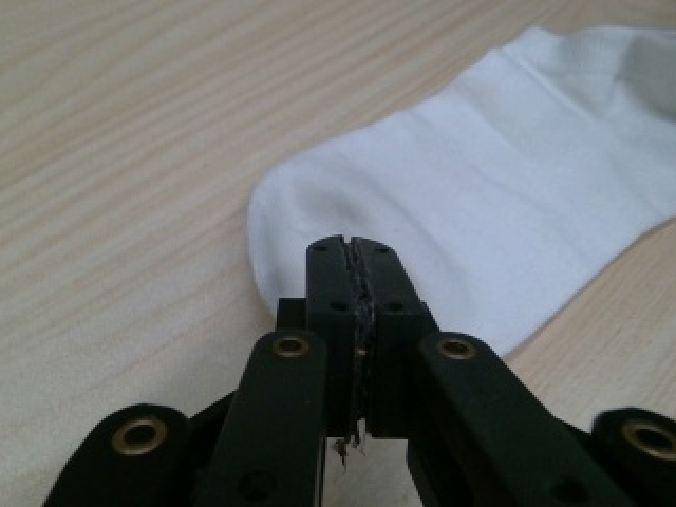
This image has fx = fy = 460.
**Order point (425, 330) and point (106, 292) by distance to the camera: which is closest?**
point (425, 330)

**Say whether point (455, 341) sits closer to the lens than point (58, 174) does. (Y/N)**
Y

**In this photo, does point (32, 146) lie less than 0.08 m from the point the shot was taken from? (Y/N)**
N

